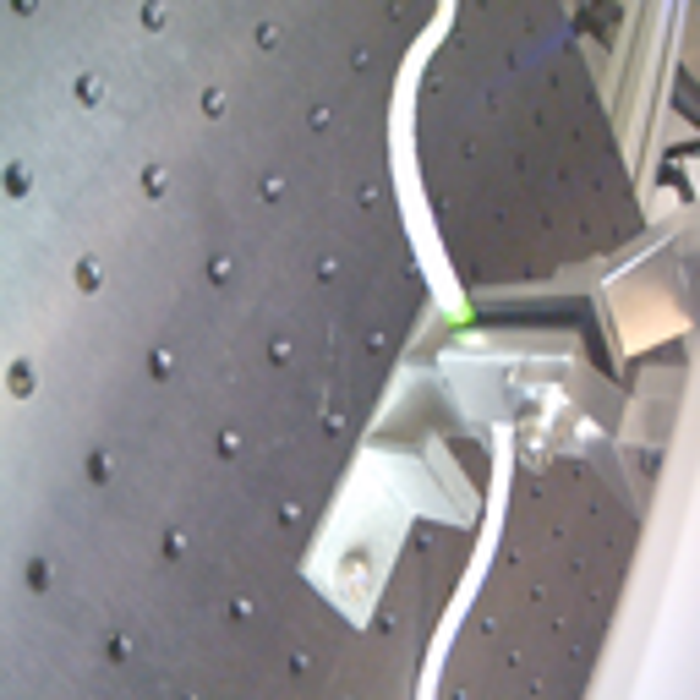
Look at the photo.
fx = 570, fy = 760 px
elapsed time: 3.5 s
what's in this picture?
a white cable runs into and out of a metal fixture with brackets, sitting on a dark metal board full of evenly spaced holes.
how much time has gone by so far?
3.5 seconds have gone by.
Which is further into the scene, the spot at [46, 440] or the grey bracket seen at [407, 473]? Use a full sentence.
Between the grey bracket seen at [407, 473] and the spot at [46, 440], the one that lies farther from the camera is the grey bracket seen at [407, 473].
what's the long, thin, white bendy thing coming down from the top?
it looks like a white cable or cord.
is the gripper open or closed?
can't tell from this view
